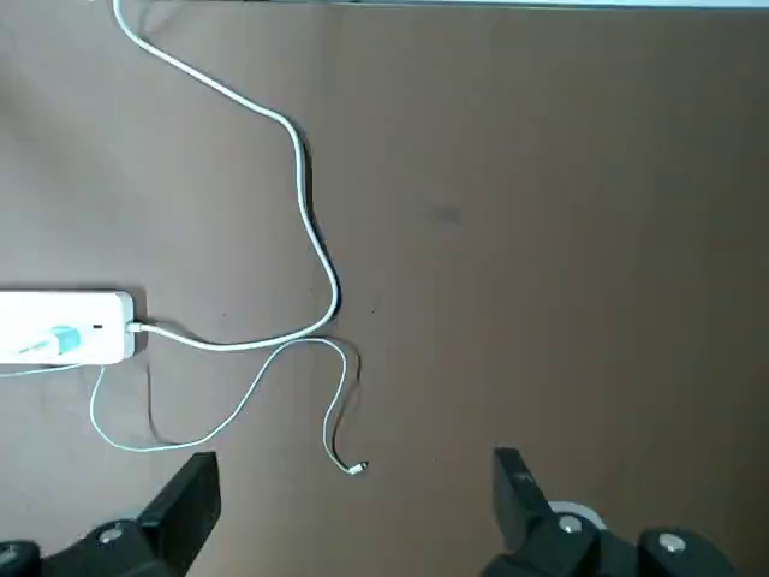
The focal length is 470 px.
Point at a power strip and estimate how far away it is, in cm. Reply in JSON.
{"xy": [76, 327], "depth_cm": 56.1}
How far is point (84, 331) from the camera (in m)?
0.562
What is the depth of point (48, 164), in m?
0.572
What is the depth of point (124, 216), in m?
0.582
